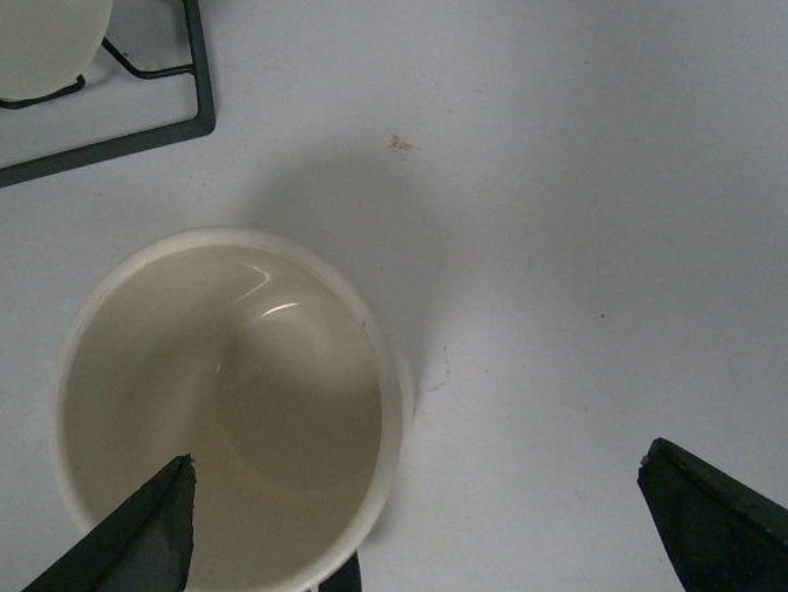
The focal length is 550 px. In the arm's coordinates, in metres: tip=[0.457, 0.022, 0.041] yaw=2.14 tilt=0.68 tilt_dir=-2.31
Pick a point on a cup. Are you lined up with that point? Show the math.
Cup: at (223, 349)
Where the gripper would land if lowered straight down: (409, 448)
Offset right in the picture ≈ -0.084 m
Offset up in the picture ≈ 0.032 m
Picture right, in the arm's axes = (cos(yaw), sin(yaw)) = (cos(2.14), sin(2.14)) = (-0.539, 0.842)
Picture up, in the arm's axes = (-sin(yaw), cos(yaw)) = (-0.842, -0.539)
Move = offset right · picture right + offset up · picture up = -0.084 · (-0.539, 0.842) + 0.032 · (-0.842, -0.539) = (0.018, -0.088) m
Target = tip + move = (0.457, 0.022) + (0.018, -0.088) = (0.475, -0.066) m
Distance to move = √(0.018² + (-0.088)²) = 0.090 m
Lined up (within 0.02 m)? 0.090 ≥ 0.02, so no
